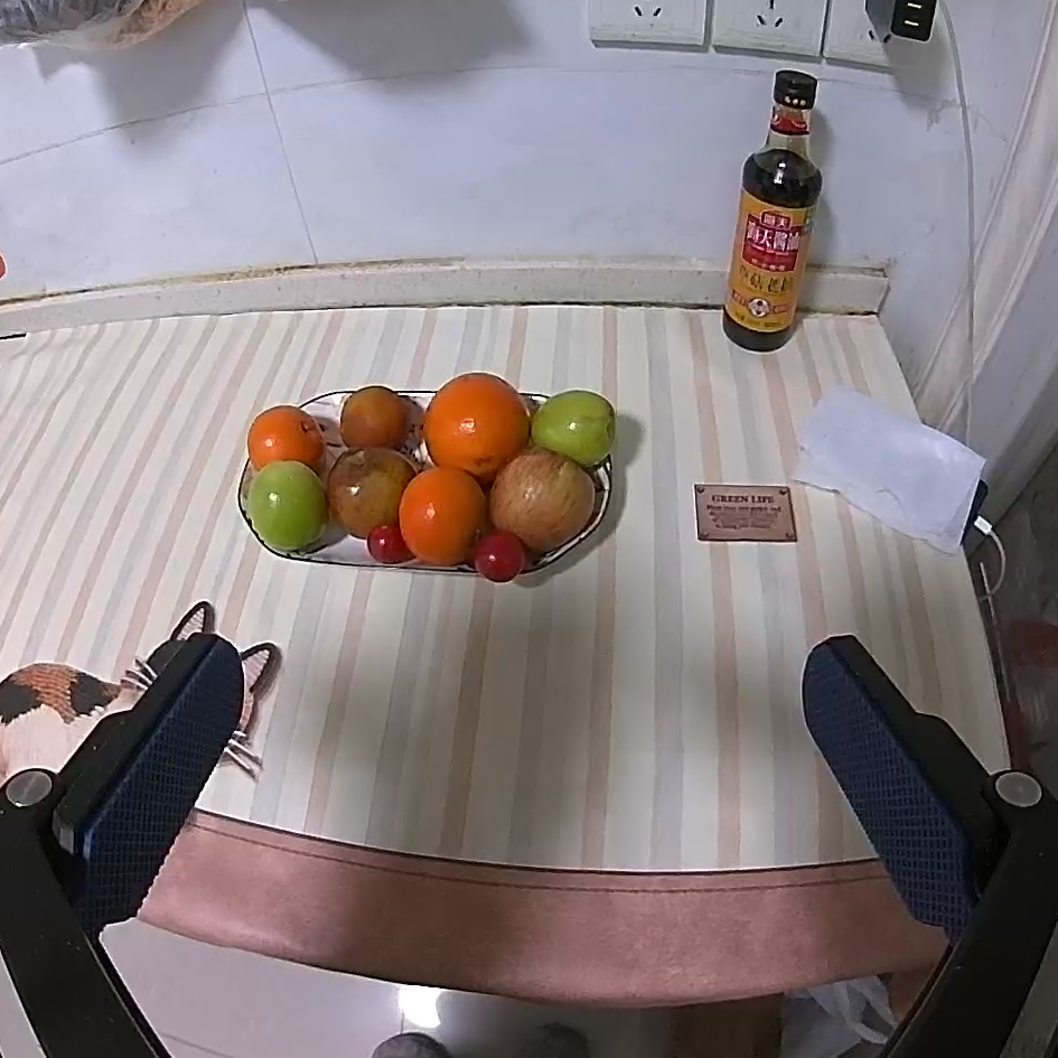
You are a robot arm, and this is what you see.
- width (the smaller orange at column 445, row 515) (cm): 5.6
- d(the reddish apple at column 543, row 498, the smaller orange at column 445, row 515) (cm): 6.1
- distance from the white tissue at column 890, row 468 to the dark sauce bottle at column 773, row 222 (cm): 20.3
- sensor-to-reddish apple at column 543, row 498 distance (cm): 42.4
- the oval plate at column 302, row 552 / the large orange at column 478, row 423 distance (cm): 14.8
